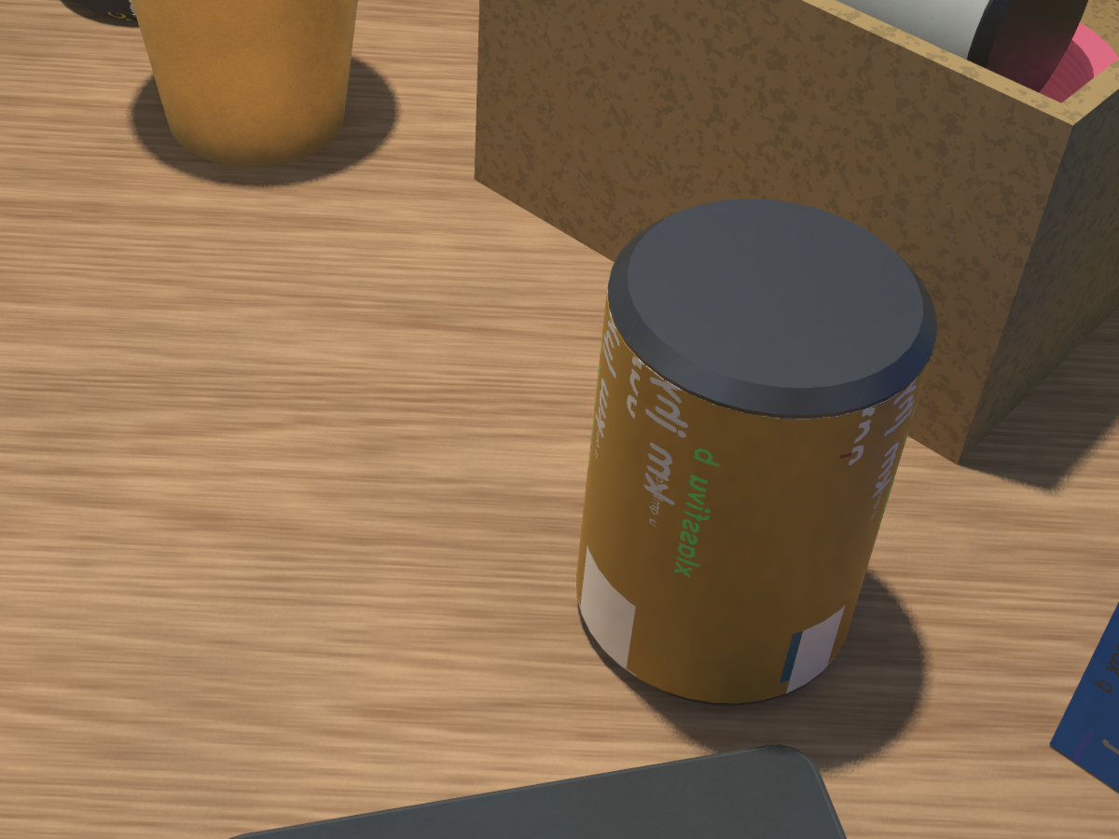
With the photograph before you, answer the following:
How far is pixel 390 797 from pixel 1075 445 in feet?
0.781

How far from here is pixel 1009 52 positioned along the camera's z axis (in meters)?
0.472

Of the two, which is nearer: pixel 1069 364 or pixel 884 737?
pixel 884 737

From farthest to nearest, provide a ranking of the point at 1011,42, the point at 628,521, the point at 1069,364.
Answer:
1. the point at 1069,364
2. the point at 1011,42
3. the point at 628,521

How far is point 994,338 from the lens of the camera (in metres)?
0.435

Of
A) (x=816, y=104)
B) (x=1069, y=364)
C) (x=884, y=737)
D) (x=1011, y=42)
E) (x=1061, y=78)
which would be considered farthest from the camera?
(x=1061, y=78)

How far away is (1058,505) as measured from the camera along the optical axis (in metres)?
0.459

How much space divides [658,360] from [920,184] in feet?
0.432

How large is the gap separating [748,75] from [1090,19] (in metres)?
0.284

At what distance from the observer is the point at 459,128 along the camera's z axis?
1.904ft

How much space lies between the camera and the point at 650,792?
1.217 ft

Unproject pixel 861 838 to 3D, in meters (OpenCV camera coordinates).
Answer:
(0.072, 0.100, 0.375)

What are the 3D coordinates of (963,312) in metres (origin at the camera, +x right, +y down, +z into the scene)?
(0.113, -0.030, 0.438)

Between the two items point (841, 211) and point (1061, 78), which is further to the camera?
point (1061, 78)

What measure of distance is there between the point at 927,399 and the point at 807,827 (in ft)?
0.489

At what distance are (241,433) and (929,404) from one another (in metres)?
0.203

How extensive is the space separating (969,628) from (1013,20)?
18.0 centimetres

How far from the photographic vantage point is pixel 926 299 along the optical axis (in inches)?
13.83

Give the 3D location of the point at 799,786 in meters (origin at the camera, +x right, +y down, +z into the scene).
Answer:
(0.057, 0.088, 0.375)

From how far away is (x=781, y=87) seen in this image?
0.442m

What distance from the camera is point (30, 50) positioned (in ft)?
1.968

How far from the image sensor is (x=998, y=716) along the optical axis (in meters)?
0.403
